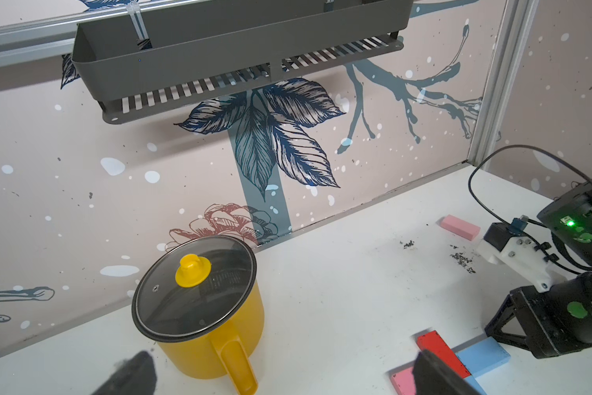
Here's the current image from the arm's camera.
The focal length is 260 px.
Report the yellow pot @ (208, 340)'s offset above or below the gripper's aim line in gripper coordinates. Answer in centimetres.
The up/down offset of the yellow pot @ (208, 340) from the tool axis, in the tool frame, is 17.9 cm down.

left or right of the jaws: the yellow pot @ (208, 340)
I'd say left.

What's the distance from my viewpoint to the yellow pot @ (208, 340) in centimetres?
The camera is 31.2 cm from the yellow pot @ (208, 340).

